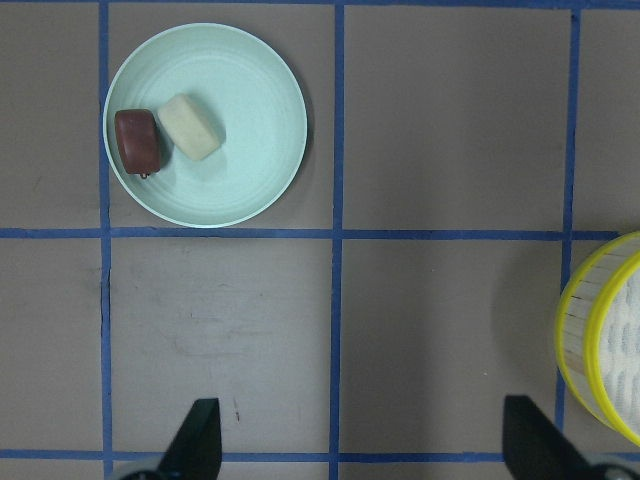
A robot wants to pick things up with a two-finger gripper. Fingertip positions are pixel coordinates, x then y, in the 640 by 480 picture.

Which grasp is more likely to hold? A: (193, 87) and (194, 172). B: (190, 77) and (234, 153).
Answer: A

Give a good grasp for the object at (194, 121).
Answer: [[185, 89], [194, 169]]

